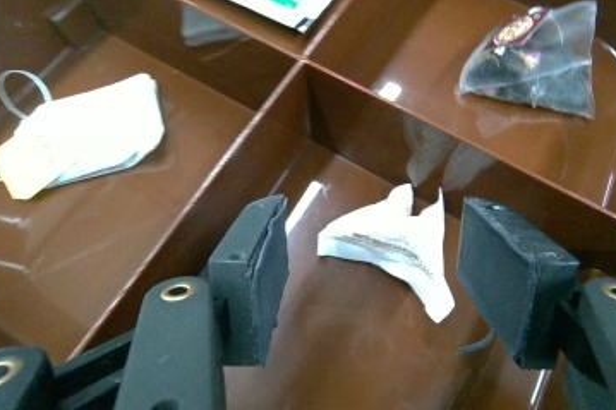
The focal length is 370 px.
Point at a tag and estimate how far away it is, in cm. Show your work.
Pixel: (26, 167)
Endpoints: (2, 181), (53, 143)
Span in pixels = √((53 - 2)² + (181 - 143)²) = 64 px
Physical span ≈ 2.4 cm
Depth = focal length × physical span / span in pixels = 370 × 2.4 / 64 = 13.9 cm
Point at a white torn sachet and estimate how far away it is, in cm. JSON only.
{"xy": [393, 242], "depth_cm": 12.2}
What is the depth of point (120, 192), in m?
0.149
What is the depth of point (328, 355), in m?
0.130
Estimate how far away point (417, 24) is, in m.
0.182
